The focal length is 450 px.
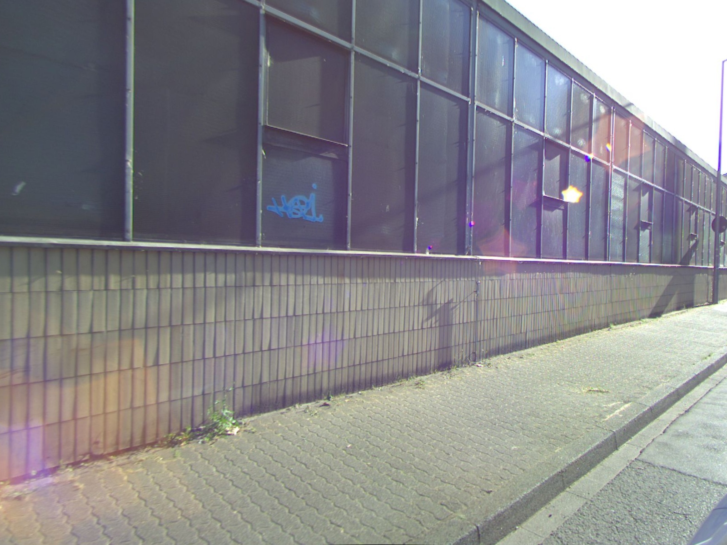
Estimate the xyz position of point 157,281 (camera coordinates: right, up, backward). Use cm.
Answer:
(-141, -6, -316)

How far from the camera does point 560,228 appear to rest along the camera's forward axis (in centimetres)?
770

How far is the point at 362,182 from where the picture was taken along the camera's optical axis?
15.0ft

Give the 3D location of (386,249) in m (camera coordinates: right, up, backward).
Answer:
(0.24, 0.22, -4.63)

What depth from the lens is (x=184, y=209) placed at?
133 inches

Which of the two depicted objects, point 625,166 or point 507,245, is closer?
point 507,245

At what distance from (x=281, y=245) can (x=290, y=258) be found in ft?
0.45

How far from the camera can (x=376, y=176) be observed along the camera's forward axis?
462cm

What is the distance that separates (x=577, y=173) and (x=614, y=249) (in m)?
2.35

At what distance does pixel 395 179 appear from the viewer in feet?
15.7

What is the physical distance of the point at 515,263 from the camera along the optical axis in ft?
20.9

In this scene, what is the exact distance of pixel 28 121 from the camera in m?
2.81

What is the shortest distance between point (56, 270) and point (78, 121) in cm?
95

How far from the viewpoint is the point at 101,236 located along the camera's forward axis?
9.65 feet

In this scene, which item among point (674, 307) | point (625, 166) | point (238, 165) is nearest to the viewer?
point (238, 165)

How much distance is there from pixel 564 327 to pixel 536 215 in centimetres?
191

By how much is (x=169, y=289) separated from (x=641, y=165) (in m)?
11.0

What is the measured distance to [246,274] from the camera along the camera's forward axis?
3.61 m

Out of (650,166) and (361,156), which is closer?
(361,156)

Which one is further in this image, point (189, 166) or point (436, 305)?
point (436, 305)

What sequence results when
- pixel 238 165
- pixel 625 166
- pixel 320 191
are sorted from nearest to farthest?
pixel 238 165 < pixel 320 191 < pixel 625 166

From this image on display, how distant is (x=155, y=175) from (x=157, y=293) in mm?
808

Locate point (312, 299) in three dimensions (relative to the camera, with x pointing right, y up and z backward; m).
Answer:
(-0.45, -0.23, -4.04)
